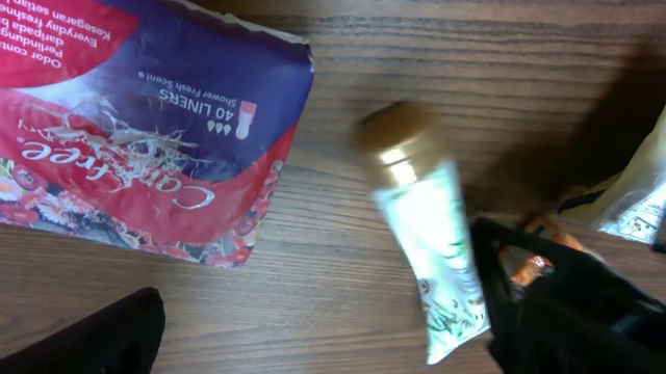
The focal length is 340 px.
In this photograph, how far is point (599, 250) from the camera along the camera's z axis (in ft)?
0.93

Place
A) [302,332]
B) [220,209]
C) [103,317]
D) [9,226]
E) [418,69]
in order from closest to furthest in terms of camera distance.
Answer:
[103,317] → [220,209] → [418,69] → [9,226] → [302,332]

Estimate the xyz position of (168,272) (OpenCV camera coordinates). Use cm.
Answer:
(-12.4, 6.3, 24.9)

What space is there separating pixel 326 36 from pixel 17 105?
0.460 feet

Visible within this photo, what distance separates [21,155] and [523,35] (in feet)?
0.85

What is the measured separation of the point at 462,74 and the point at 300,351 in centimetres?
26.6

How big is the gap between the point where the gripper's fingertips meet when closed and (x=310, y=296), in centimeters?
19.0

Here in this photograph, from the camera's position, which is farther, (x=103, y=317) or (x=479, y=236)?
(x=479, y=236)

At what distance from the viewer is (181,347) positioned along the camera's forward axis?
290 millimetres

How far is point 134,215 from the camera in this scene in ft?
0.53

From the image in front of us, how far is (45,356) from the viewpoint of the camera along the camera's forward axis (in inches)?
2.30

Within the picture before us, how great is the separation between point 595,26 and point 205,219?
0.25 meters

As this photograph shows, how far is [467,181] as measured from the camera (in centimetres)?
23.8

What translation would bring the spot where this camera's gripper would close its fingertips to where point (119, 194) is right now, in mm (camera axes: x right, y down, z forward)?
(-99, -31, 60)

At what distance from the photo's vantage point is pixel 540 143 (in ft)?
0.75

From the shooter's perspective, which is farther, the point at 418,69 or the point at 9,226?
the point at 9,226

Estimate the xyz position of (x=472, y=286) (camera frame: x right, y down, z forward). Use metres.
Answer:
(0.095, 0.068, 0.234)

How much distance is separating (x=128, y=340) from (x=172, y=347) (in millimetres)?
257

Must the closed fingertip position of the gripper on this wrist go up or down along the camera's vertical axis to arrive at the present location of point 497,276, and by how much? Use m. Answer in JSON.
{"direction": "down", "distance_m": 0.023}

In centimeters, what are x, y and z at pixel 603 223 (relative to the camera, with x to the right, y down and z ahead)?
(18.6, 2.5, 23.2)

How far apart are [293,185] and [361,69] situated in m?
0.09

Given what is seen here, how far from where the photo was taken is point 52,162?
0.474 ft

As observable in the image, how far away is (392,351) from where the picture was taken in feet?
1.05

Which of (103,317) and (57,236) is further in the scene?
(57,236)

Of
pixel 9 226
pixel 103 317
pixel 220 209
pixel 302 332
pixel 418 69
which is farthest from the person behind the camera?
pixel 302 332

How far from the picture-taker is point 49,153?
0.468 feet

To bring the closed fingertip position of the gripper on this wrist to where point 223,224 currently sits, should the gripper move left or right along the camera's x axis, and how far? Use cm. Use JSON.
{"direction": "left", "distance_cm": 5.7}
